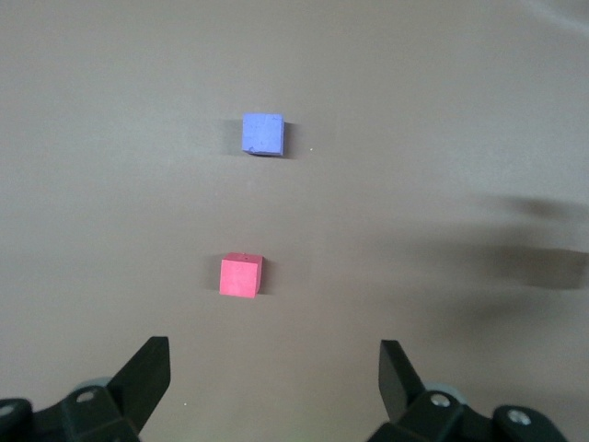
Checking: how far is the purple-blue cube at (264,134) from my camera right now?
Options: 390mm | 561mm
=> 561mm
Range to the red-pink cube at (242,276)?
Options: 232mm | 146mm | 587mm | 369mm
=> 587mm
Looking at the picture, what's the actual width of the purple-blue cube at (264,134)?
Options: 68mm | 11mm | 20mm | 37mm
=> 68mm
